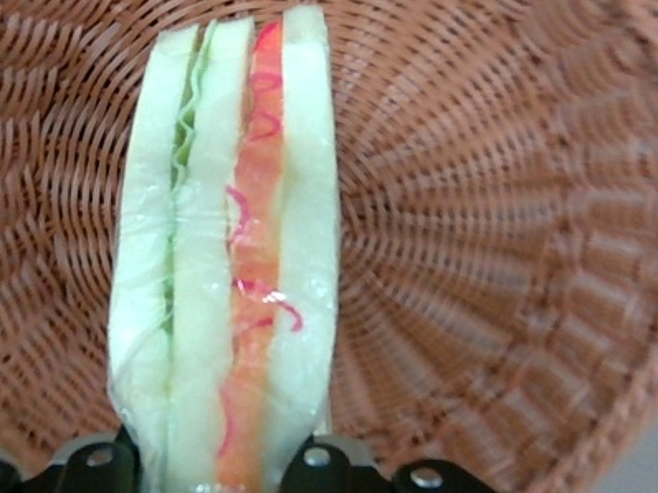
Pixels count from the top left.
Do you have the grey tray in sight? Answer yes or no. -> No.
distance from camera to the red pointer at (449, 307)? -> I don't see a red pointer.
